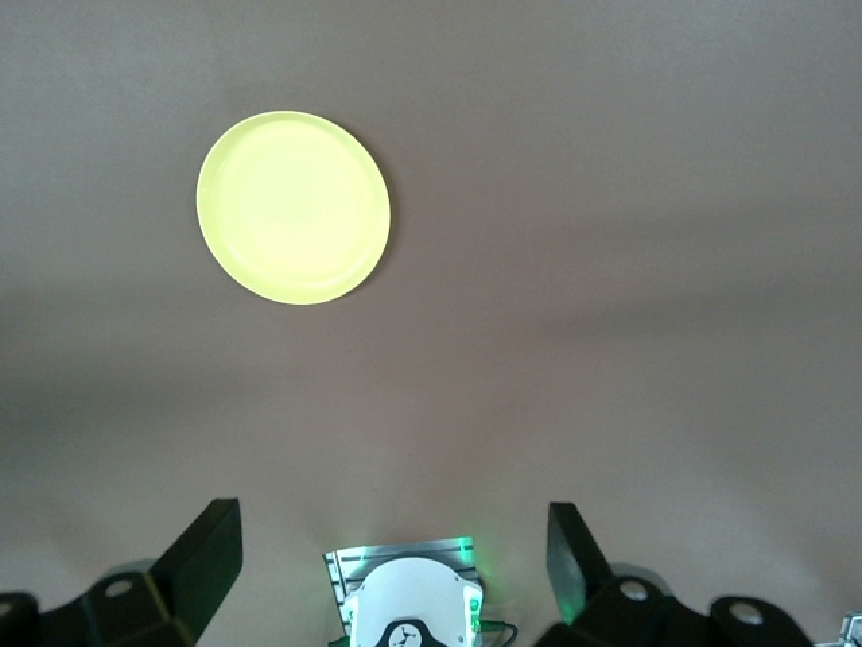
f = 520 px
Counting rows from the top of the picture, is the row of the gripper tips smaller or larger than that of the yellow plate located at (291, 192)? larger
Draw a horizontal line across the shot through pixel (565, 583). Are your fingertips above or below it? above
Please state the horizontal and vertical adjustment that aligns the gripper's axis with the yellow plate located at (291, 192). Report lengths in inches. left 4.9 in, up 5.8 in
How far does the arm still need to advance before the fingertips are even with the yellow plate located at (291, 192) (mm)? 360 mm
